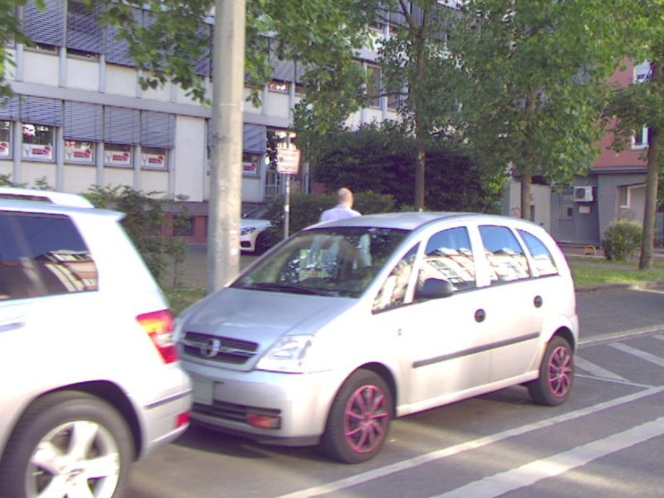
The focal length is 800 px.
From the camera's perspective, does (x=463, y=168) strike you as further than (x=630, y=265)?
Yes

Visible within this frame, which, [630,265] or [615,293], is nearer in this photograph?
[615,293]

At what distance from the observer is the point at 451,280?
6491 millimetres

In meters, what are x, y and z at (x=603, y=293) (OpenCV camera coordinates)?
(5.28, 0.83, 16.55)

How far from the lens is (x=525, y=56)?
62.8 feet

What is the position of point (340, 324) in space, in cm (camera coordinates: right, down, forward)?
(4, 46, 514)

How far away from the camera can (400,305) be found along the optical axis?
5.54 m

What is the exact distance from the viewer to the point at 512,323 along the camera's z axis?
21.2 ft

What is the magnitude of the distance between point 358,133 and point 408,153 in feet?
5.85

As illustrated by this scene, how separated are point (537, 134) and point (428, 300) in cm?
1235

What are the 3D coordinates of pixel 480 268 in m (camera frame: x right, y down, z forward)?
(1.14, 0.15, 6.45)

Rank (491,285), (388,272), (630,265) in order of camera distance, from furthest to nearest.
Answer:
(630,265), (491,285), (388,272)

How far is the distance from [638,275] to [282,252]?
15147 millimetres

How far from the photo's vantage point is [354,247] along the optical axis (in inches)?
287

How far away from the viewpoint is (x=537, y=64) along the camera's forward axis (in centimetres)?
1590

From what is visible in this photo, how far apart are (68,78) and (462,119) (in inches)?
498

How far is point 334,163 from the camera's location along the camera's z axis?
26843 mm

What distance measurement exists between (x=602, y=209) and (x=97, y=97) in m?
26.2

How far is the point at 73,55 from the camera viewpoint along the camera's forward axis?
24.7m

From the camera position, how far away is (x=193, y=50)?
998 cm

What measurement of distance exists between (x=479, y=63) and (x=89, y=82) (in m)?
13.0

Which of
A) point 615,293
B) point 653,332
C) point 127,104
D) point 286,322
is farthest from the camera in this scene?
point 127,104

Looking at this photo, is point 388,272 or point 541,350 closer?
point 388,272
